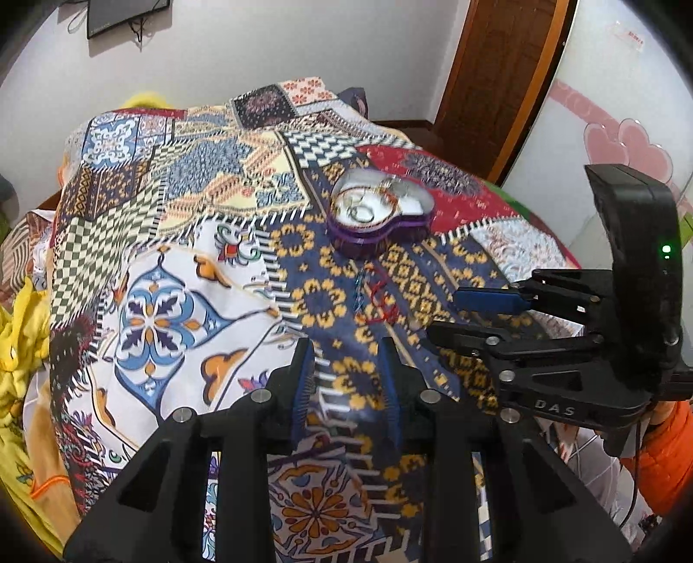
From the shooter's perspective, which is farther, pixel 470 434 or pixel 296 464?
pixel 296 464

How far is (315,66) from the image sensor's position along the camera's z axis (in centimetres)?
112.6

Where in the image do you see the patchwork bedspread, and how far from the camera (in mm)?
(182,269), 175 mm

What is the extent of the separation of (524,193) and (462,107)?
105.4 cm

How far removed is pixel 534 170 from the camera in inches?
34.91

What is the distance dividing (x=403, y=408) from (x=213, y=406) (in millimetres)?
98

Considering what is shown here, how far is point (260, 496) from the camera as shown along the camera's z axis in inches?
1.69

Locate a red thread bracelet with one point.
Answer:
(381, 301)

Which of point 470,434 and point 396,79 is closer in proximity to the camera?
point 470,434

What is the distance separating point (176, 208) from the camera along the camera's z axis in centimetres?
23.6

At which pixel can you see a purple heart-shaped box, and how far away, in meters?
(380, 211), 0.234 meters

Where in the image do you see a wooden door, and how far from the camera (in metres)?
(498, 78), 1.169 metres

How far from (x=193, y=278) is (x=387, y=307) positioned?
146 millimetres

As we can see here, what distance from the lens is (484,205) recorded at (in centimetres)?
28.0

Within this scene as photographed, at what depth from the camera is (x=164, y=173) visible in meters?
0.271

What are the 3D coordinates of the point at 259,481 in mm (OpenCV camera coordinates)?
(-21, 48, 47)

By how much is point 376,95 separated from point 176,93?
1.263 metres

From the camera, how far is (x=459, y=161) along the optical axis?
70.19 inches

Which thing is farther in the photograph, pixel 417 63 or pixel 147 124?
pixel 417 63

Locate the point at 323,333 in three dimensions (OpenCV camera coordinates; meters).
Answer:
(-0.016, 0.037, 0.179)

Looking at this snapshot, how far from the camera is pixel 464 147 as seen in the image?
5.607 ft
